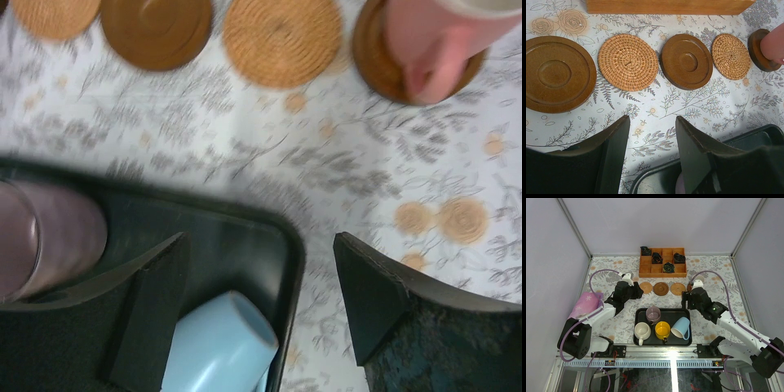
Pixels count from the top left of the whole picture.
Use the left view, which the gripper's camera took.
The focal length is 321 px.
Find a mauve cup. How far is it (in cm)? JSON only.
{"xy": [41, 237], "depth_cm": 22.0}
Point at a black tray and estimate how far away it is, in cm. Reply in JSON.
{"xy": [287, 253], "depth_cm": 28.2}
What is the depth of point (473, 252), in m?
0.264
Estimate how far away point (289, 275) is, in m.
0.276
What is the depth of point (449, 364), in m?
0.061
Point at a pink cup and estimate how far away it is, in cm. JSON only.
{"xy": [432, 49], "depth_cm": 20.6}
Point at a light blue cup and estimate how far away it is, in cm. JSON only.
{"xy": [215, 346], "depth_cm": 22.3}
